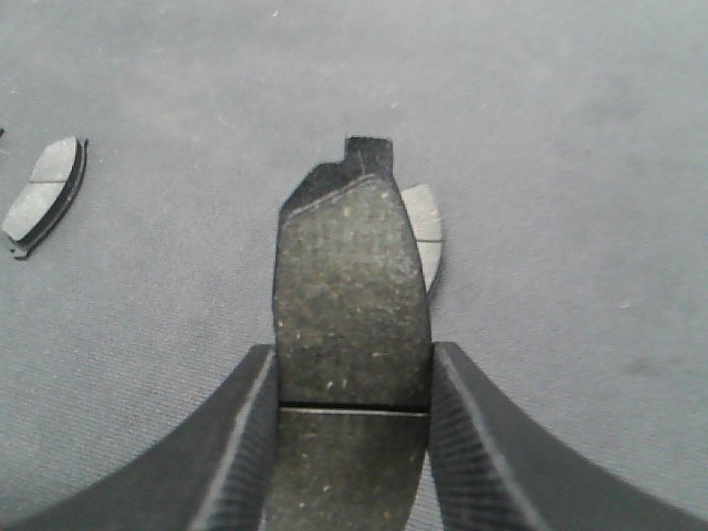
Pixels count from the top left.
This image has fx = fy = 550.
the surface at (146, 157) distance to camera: 0.443 m
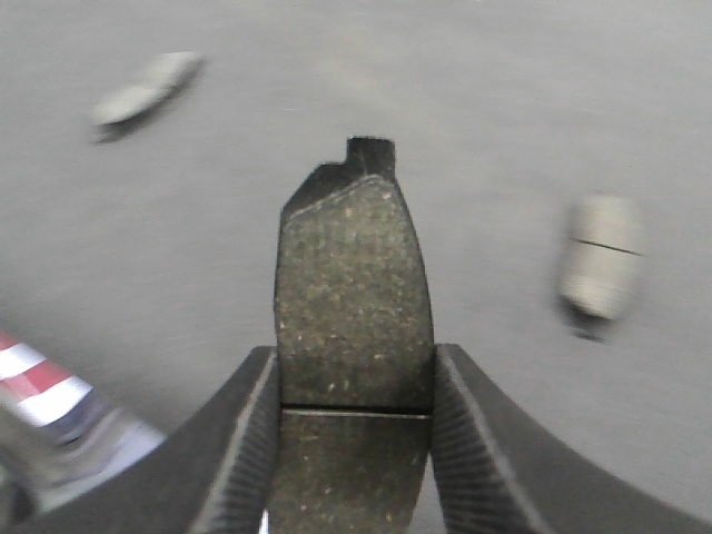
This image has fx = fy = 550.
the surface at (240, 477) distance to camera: 0.081 m
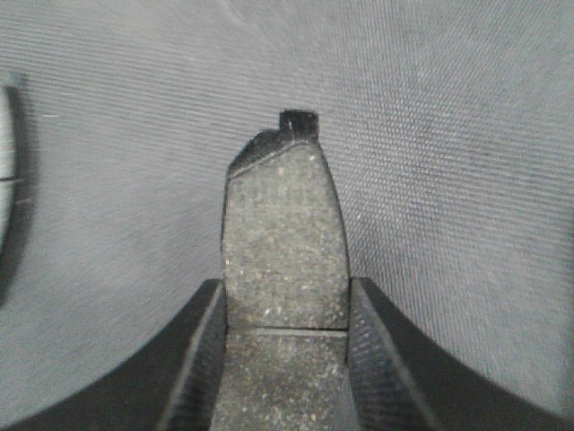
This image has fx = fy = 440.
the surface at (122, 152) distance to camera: 0.223 m
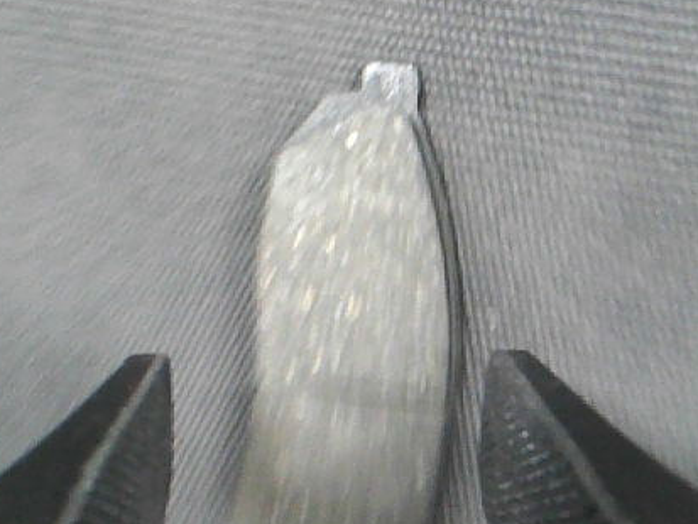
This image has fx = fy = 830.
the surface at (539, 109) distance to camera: 0.156 m
